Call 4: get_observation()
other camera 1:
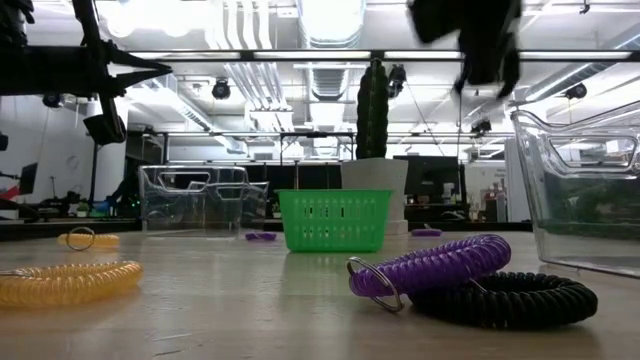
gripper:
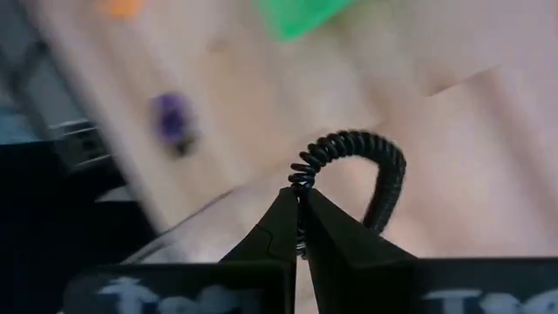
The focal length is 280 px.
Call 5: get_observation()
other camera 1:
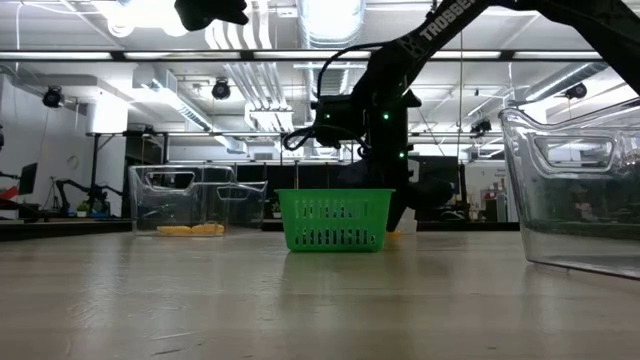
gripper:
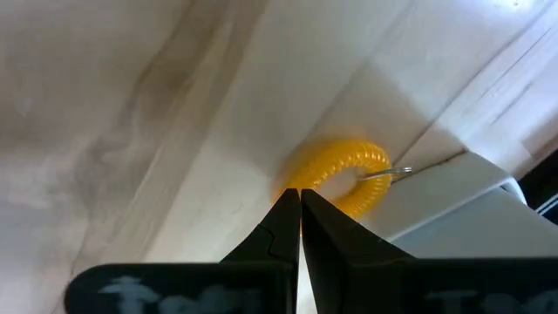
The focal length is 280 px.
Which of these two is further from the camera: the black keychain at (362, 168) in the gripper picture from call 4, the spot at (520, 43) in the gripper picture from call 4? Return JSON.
{"value": "black keychain at (362, 168) in the gripper picture from call 4"}
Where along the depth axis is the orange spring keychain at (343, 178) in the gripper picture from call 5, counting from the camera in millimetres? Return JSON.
{"value_mm": 122}
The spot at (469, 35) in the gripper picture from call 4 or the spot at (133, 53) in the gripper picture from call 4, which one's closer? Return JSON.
{"value": "spot at (469, 35) in the gripper picture from call 4"}
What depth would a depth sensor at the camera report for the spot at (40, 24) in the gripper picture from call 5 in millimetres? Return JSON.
{"value_mm": 58}
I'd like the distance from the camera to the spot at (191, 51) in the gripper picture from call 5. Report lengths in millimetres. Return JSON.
{"value_mm": 72}
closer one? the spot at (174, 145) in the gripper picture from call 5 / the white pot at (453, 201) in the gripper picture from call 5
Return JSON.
{"value": "spot at (174, 145) in the gripper picture from call 5"}
